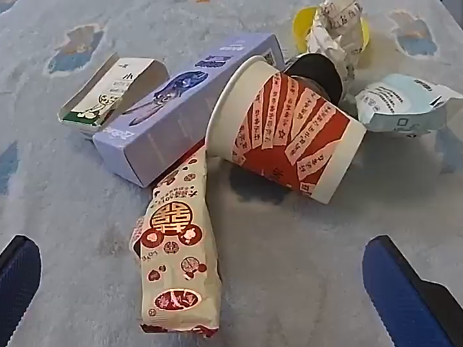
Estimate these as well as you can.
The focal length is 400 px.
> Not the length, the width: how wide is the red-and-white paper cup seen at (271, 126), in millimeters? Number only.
57
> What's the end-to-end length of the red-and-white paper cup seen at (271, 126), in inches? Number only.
3
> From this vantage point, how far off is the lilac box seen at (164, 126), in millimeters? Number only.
242
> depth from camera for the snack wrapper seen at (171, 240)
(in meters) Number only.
0.19
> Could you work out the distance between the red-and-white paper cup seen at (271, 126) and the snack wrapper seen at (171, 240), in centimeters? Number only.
8
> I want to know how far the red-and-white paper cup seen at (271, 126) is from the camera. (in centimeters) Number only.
21
